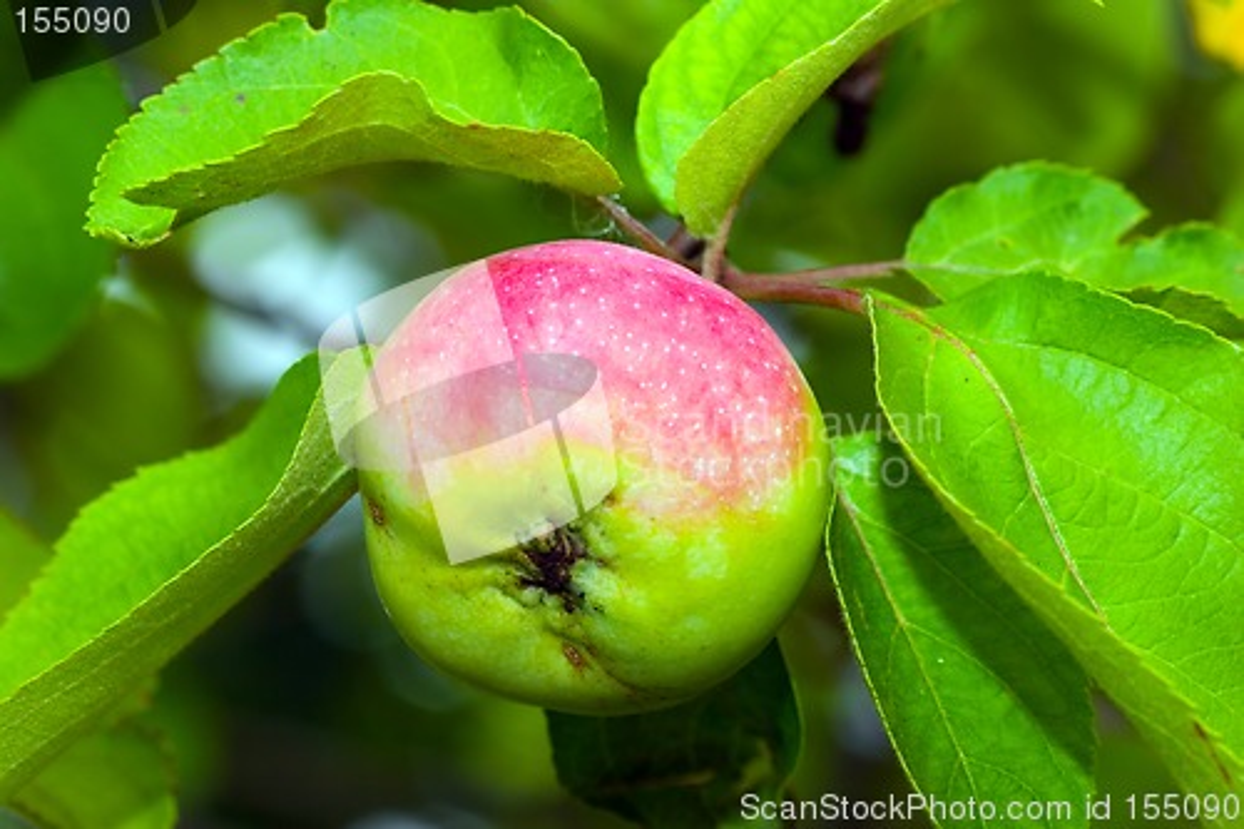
From this photo, how wide is the unripe apple at (588, 476)? Use centimeters.
Around 6.2 centimetres, I'd say.
